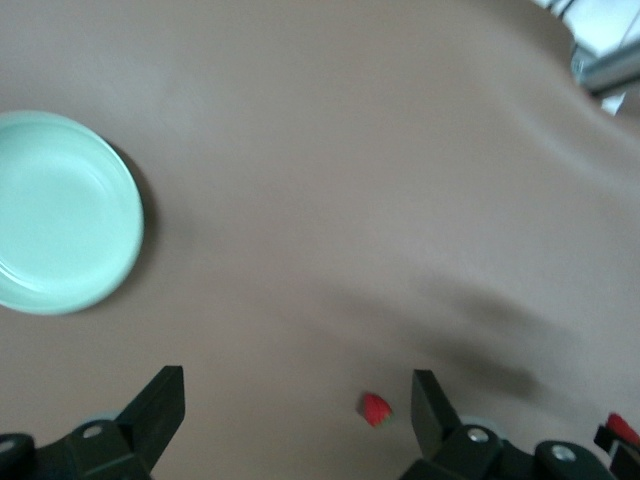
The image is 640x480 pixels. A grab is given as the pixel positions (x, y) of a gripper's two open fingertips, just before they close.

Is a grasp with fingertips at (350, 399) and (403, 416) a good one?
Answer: Yes

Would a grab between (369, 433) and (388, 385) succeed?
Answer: Yes

